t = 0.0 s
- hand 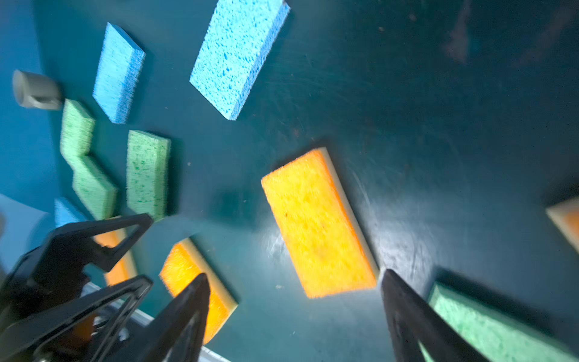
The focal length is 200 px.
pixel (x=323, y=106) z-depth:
7 inches.
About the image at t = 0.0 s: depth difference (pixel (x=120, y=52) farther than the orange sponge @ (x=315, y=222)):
5 inches.
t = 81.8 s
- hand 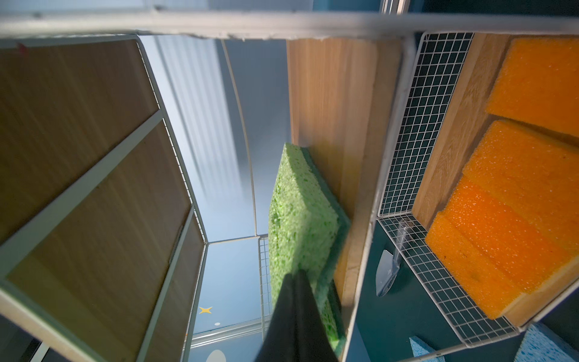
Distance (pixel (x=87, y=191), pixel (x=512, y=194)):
15 inches.
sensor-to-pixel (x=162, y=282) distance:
8 inches.
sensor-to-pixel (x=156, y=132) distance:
9 inches.
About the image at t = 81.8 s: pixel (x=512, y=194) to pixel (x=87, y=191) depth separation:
3 inches.
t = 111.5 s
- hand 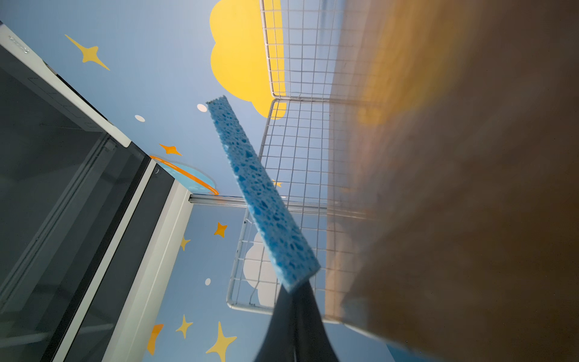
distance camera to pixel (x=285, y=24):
11 inches.
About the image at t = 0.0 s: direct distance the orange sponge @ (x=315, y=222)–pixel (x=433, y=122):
5 inches.
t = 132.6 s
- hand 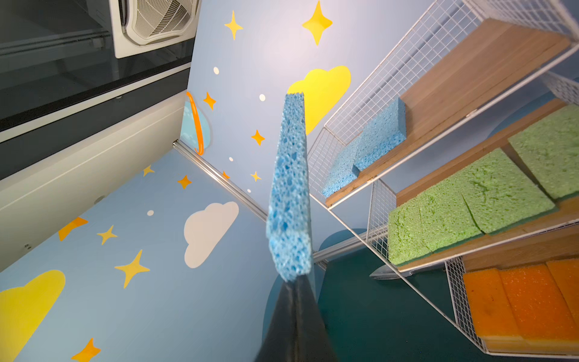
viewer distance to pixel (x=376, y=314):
25 inches.
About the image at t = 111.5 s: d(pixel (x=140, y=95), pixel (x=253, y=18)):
12 inches.
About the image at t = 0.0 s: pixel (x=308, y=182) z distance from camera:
7 inches.
